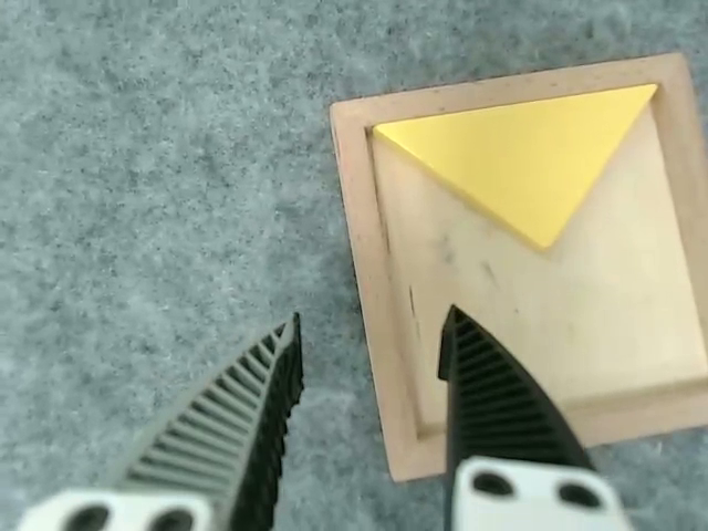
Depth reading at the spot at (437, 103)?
16.5 cm
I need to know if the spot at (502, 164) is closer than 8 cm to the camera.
No
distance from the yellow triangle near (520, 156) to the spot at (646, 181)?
4.8 cm
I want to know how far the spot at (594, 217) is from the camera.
17.1 cm
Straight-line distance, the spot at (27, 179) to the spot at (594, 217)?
19.1 cm
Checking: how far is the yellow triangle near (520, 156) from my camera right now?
16.3 cm
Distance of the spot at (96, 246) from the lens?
16.6 cm
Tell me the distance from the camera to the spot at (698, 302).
16.8 cm
